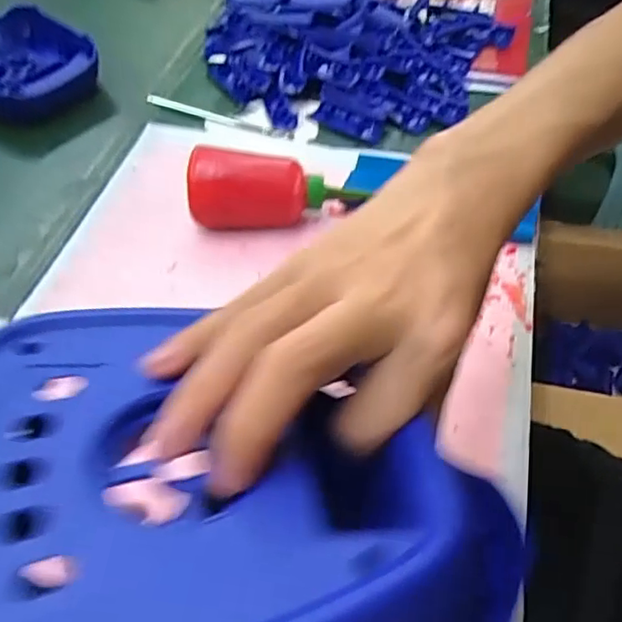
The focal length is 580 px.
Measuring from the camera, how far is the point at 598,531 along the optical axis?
50.6 centimetres

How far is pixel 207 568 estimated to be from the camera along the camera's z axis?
0.493 ft

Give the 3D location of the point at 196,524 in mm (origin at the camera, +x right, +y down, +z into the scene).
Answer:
(-34, 63, 164)

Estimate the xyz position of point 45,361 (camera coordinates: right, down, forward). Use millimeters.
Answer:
(-96, 19, 209)

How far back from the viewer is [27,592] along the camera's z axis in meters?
0.143

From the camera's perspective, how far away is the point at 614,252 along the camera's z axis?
1144 mm

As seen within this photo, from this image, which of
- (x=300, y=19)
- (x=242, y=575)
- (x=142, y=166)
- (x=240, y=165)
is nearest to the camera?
(x=242, y=575)

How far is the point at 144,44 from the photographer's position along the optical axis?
91.6cm

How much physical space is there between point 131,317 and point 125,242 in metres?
0.310

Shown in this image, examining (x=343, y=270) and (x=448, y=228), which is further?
(x=448, y=228)

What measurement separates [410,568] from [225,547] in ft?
0.170

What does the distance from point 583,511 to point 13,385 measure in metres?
0.506

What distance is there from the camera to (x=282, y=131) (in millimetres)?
615

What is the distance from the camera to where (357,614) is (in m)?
0.142

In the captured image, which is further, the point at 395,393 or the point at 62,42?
the point at 62,42

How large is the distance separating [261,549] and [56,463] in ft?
0.235

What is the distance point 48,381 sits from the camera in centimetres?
20.2

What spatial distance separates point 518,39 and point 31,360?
714 millimetres

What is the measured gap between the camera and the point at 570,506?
52.3 cm

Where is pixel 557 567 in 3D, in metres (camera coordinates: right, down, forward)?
(0.228, 0.237, 0.505)

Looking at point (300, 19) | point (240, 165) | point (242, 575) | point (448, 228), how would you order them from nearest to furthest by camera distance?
point (242, 575), point (448, 228), point (240, 165), point (300, 19)

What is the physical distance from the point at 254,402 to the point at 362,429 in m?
0.044
